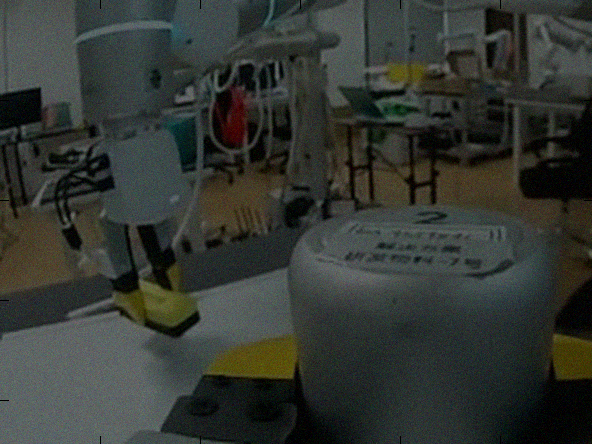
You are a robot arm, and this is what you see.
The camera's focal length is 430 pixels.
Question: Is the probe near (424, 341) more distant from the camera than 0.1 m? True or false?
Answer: false

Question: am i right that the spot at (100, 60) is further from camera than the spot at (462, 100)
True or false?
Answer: false

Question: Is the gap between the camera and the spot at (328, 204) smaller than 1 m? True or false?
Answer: false

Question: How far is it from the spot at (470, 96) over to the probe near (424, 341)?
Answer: ~4.21 m

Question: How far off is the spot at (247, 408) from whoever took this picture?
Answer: ~0.08 m

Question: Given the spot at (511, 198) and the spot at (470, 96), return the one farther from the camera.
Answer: the spot at (470, 96)

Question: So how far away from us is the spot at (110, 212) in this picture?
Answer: ~0.39 m

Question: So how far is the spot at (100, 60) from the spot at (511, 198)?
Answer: ~3.21 m

